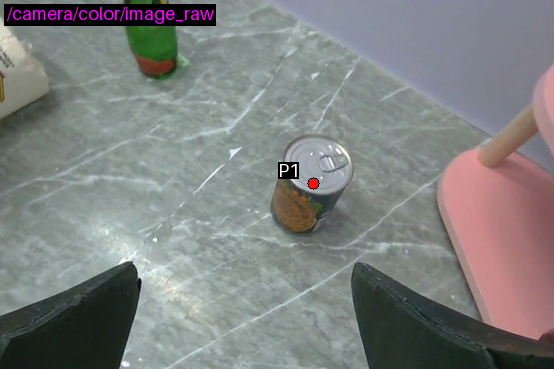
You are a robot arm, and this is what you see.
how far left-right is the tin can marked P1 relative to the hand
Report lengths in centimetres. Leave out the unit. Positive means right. +6.0
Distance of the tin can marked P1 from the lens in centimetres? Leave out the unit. 37.9
